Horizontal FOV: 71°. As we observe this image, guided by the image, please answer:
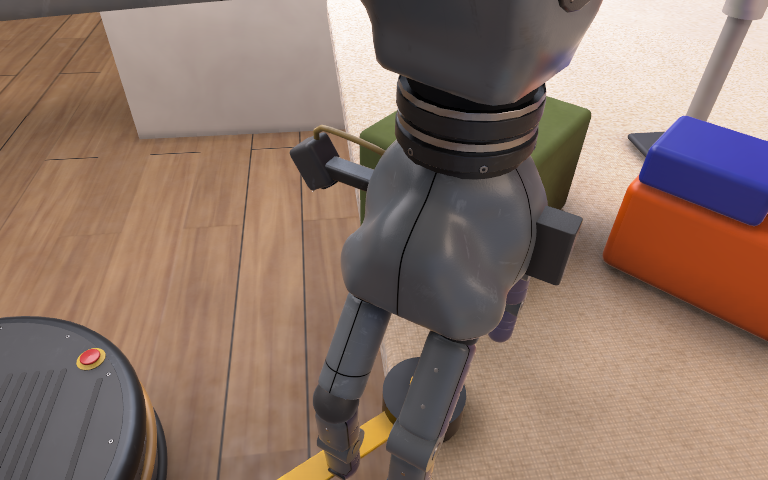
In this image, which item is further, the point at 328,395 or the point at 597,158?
the point at 597,158

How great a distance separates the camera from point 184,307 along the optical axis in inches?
54.92

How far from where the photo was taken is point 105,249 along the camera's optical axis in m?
1.558

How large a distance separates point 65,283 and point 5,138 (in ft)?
3.072

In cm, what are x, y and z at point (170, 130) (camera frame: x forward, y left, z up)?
(202.2, 80.4, 41.2)

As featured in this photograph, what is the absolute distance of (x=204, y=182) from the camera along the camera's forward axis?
182.3 centimetres

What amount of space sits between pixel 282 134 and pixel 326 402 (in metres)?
1.918

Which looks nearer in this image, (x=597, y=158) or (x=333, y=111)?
(x=597, y=158)

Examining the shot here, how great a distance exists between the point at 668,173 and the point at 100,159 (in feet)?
6.433

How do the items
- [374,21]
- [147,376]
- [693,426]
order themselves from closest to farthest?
[374,21] → [693,426] → [147,376]

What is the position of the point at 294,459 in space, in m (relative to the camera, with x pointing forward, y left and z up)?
(1.091, 0.182, -0.446)

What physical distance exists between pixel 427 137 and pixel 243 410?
1.099 metres

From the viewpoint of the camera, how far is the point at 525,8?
5.97 inches

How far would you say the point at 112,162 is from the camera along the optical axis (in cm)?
190.5

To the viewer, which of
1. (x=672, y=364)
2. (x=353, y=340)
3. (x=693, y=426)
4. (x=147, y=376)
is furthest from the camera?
(x=147, y=376)

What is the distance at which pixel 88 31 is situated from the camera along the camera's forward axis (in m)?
2.856

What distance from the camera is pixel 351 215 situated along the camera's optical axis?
170.1cm

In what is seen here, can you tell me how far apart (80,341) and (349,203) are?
936 millimetres

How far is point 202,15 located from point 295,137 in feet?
1.709

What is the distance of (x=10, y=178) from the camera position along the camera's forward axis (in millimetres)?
1818

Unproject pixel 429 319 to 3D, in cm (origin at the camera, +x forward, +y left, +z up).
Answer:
(22.6, -1.9, -3.3)

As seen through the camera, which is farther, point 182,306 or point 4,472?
point 182,306

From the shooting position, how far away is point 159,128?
6.599ft
